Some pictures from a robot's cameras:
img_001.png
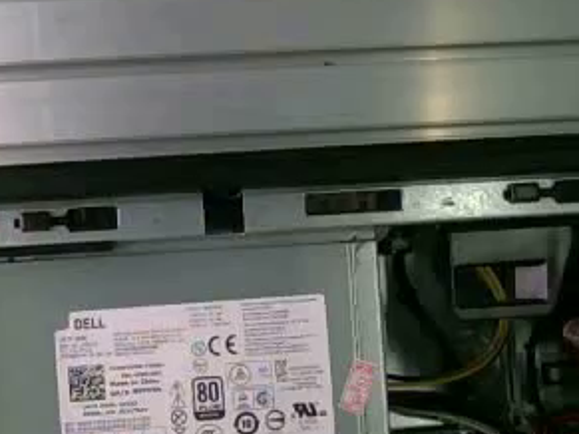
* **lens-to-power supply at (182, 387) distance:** 21.9 cm
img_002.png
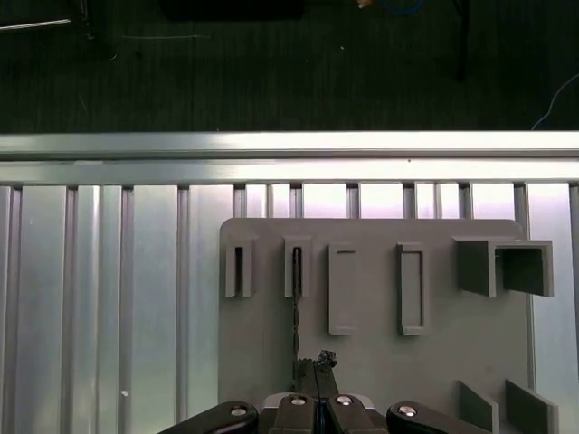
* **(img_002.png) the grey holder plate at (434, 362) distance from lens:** 23.8 cm
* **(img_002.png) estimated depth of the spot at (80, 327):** 24.6 cm
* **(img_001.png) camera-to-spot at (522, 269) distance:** 24.3 cm
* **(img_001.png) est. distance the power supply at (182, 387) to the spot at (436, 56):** 25.0 cm
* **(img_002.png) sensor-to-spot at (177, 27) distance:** 109.6 cm
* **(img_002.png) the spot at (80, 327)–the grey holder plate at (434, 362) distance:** 24.3 cm
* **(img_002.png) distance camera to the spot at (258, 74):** 108.8 cm
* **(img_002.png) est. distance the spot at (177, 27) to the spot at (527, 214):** 115.2 cm
